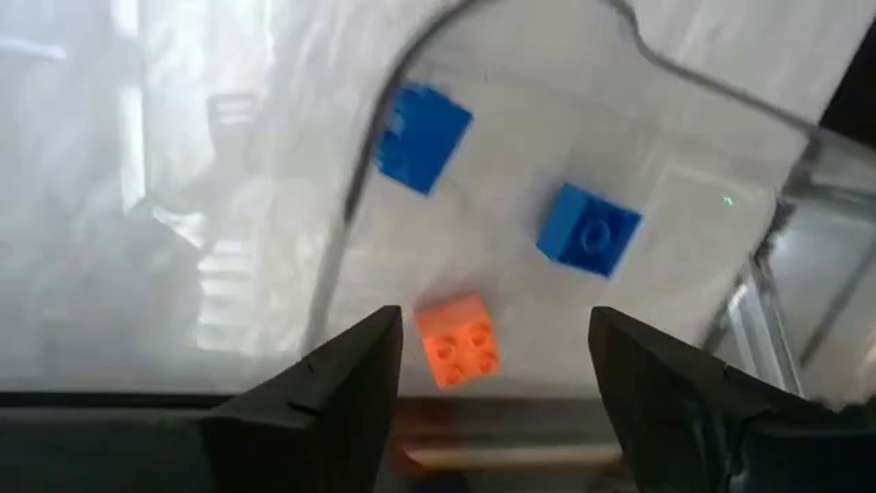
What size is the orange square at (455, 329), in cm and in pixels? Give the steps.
Physical span ≈ 4.2 cm
Edges: (445, 299), (472, 378)
Span in the image = √((472 - 445)² + (378 - 299)²) = 83 px
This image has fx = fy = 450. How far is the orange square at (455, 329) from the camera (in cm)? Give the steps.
Distance = focal length × physical span / span in the image = 450 × 4.2 / 83 = 22.8 cm
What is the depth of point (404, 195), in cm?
19.5
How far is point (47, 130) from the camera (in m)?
0.152
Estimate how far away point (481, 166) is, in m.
0.199
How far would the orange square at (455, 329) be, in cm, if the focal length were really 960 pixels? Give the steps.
Distance = focal length × physical span / span in the image = 960 × 4.2 / 83 = 48.6 cm
